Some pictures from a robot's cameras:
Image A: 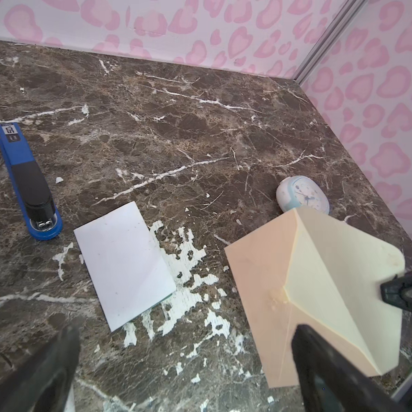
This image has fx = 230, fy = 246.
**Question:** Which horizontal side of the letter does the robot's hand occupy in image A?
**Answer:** right

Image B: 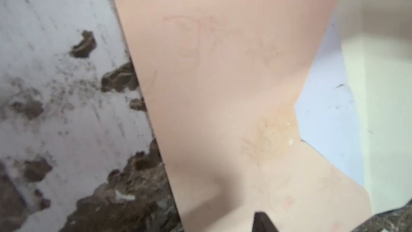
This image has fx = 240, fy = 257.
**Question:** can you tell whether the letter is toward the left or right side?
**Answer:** right

